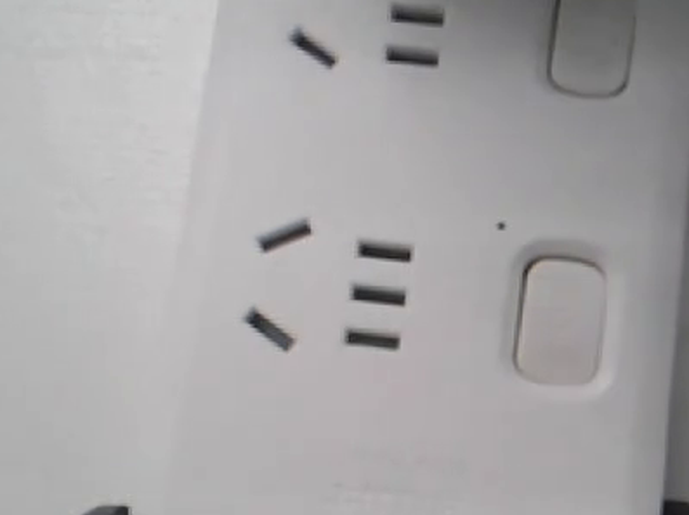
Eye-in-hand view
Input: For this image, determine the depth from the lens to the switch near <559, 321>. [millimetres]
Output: About 110 millimetres.
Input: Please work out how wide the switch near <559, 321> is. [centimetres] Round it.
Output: About 1 centimetre.
